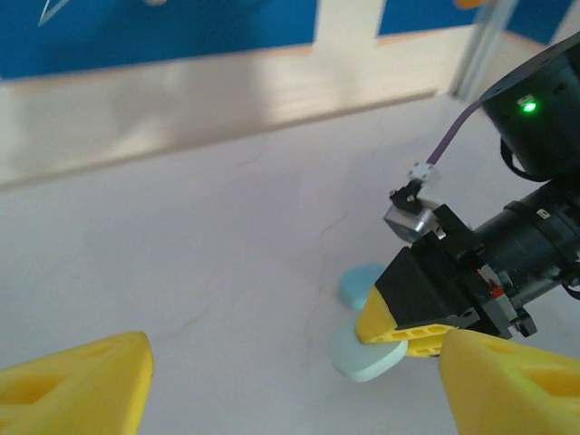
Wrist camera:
Query: Which would the camera see as farther away: pixel <256, 65> or pixel <128, 373>?
Result: pixel <256, 65>
Query: Which is farther from the spot the photo was taken from, pixel <285, 138> or pixel <48, 294>?
Result: pixel <285, 138>
Query: Pixel <462, 273> is how far from pixel <285, 138>? Give it in metres. Just the number.
Result: 0.425
Query: What's the depth to pixel <462, 273>? Give it in metres. Just the number.
Result: 0.216
Query: What depth would a depth sensor at the camera report for pixel <490, 236>? Give it in metres. Just the number.
Result: 0.228
Query: camera to pixel <546, 143> distance pls
Give it in metres. Just the number.
Result: 0.202
